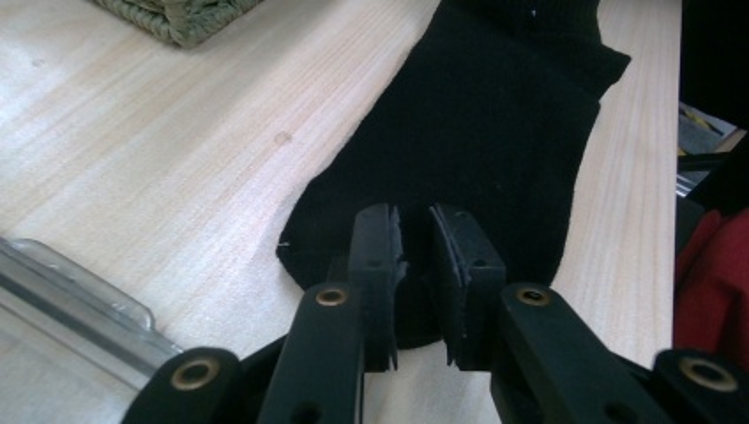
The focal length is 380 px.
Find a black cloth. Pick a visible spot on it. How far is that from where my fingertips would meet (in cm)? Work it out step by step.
Where the fingertips would meet: pixel (407, 237), depth ≈ 11.4 cm
Black cloth: pixel (469, 138), depth ≈ 14.1 cm
Forward = object depth - fingertip depth = 14.1 - 11.4 = 2.7 cm
Right of the fingertips ≈ 2.5 cm
Down from the fingertips ≈ -3.5 cm
Total distance = √(forward² + right² + down²) = √(2.7² + 2.5² + (-3.5)²) = 5.1 cm
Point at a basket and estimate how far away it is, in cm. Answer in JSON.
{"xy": [182, 22], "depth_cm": 13.5}
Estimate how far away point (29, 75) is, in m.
0.125
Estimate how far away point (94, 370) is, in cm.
8.9
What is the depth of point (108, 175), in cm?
11.5
